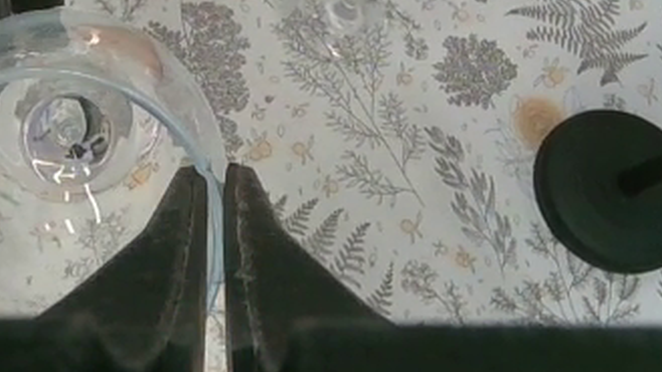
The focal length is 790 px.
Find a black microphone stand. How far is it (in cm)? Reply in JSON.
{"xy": [616, 186], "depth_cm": 53.3}
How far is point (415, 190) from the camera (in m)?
0.539
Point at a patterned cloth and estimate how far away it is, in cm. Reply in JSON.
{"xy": [393, 145], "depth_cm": 55.0}
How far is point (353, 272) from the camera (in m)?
0.513
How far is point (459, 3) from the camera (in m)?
0.599
